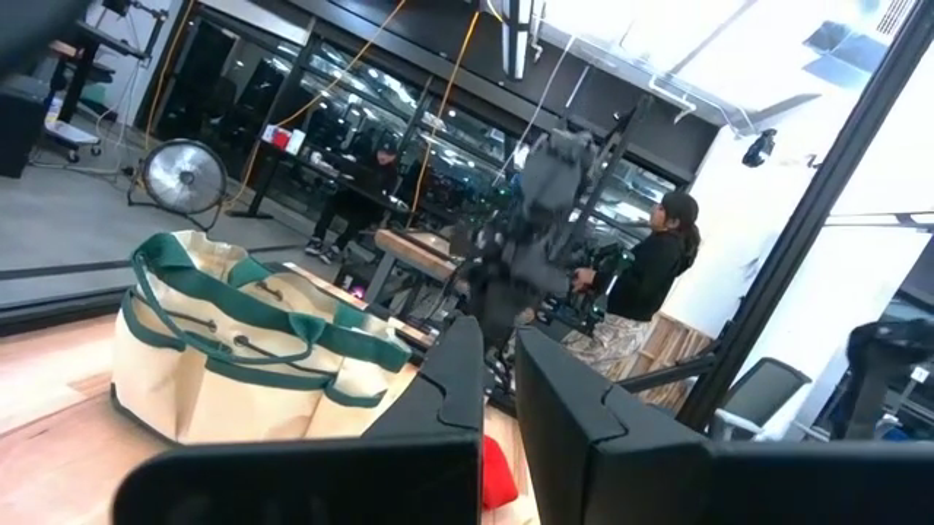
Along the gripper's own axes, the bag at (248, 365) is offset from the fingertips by 0.159 m to the left, 0.114 m down and 0.177 m forward.
